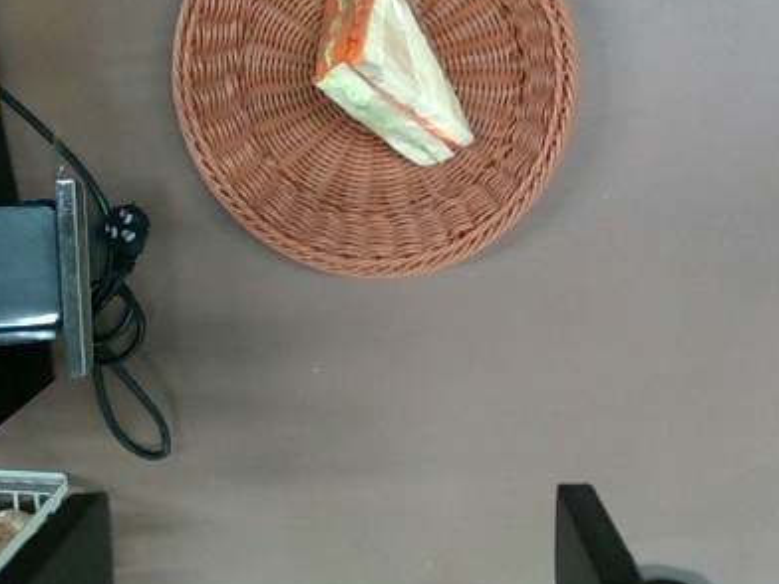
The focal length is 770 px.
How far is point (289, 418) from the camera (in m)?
0.669
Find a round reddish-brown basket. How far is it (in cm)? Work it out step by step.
Location: (307, 177)
Opposite edges: (173, 69), (577, 69)
Apparent size = 577 - 173 = 404 px
Physical size ≈ 29.1 cm
Distance from the camera = focal length · physical size / apparent size = 770 · 29.1 / 404 = 55.5 cm
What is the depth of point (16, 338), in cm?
58.9
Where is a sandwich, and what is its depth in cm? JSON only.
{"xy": [378, 70], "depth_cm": 47.7}
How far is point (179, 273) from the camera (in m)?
0.644
